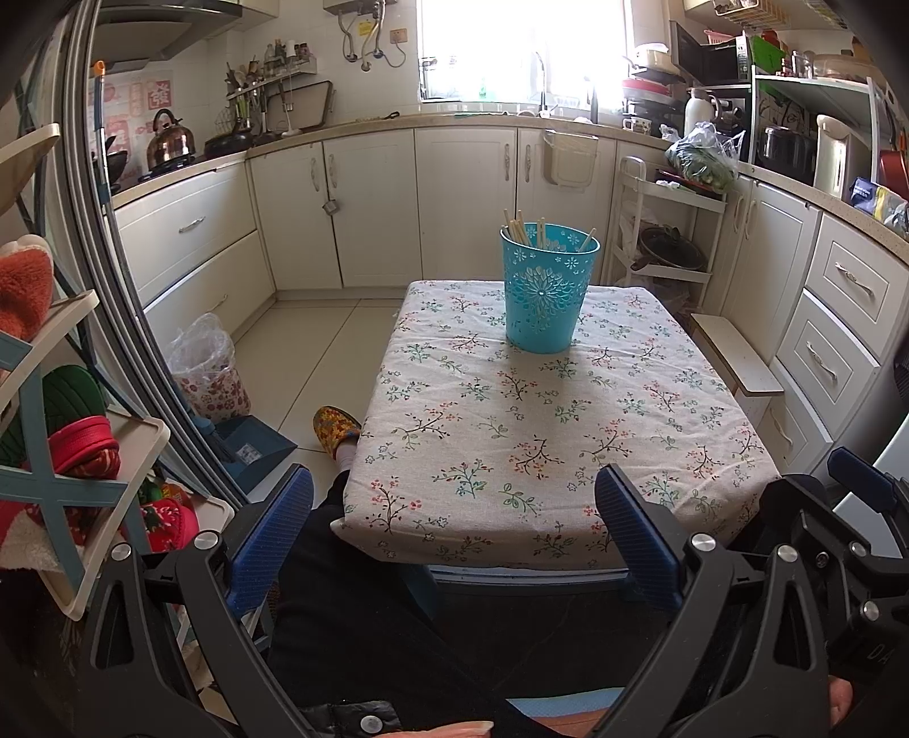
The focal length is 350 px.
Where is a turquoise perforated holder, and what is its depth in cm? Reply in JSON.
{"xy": [543, 290], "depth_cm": 42.5}
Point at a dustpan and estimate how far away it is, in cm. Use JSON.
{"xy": [250, 449], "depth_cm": 87.2}
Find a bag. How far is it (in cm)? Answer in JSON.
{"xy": [208, 375], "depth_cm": 79.4}
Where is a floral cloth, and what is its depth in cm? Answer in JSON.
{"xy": [557, 432], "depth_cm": 37.4}
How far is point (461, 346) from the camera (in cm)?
50.8
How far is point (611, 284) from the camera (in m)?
1.258
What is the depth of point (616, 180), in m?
1.064
